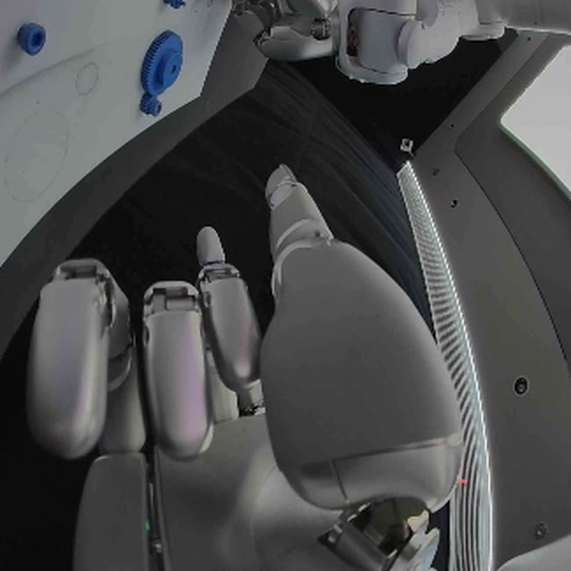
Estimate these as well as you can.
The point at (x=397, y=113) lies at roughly 2.41 metres from the camera.
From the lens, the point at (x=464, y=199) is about 1.63 metres away.
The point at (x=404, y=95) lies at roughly 2.28 metres from the camera.
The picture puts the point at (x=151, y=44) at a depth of 0.16 metres.
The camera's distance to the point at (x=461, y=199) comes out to 1.68 metres.
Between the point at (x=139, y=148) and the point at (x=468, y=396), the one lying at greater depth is the point at (x=468, y=396).
